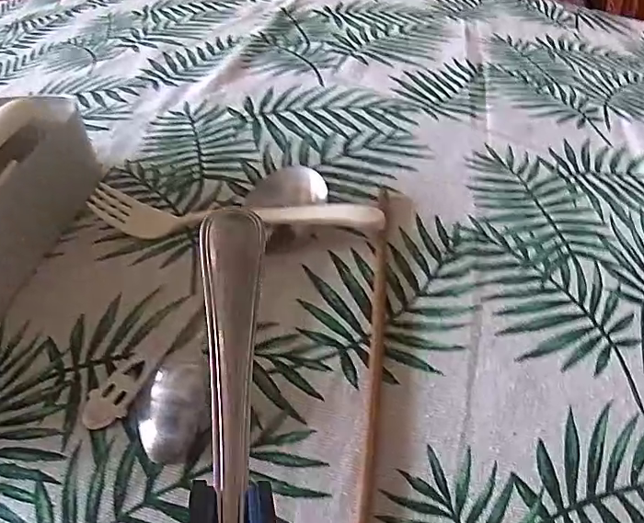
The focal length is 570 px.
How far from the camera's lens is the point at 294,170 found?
287mm

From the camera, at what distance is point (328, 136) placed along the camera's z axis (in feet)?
1.13

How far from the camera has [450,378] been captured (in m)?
0.22

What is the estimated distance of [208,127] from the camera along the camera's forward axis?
0.36 meters

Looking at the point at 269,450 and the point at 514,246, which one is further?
the point at 514,246

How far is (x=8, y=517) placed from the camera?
174 millimetres

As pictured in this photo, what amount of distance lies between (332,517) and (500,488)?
0.205ft

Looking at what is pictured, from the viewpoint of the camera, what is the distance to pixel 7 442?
197 millimetres

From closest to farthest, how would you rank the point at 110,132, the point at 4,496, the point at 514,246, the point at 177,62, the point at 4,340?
the point at 4,496 < the point at 4,340 < the point at 514,246 < the point at 110,132 < the point at 177,62

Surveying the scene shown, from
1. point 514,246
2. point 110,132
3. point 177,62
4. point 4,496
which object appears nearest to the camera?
point 4,496

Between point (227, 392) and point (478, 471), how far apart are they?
4.27 inches

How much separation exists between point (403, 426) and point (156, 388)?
9.5cm

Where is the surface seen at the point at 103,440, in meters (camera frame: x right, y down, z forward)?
(-0.084, 0.068, 0.199)

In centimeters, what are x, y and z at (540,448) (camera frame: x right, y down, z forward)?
(8.5, 6.7, 19.7)

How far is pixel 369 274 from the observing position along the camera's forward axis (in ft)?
0.86

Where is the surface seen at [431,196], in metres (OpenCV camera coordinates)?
(0.059, -0.036, 0.302)

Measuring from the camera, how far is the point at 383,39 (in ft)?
1.52

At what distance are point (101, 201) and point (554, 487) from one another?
27.2cm

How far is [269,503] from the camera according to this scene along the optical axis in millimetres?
106

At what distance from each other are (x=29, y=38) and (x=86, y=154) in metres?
0.37

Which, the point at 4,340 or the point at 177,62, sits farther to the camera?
the point at 177,62

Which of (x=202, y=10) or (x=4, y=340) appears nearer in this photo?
(x=4, y=340)

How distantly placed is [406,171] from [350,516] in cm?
19.9
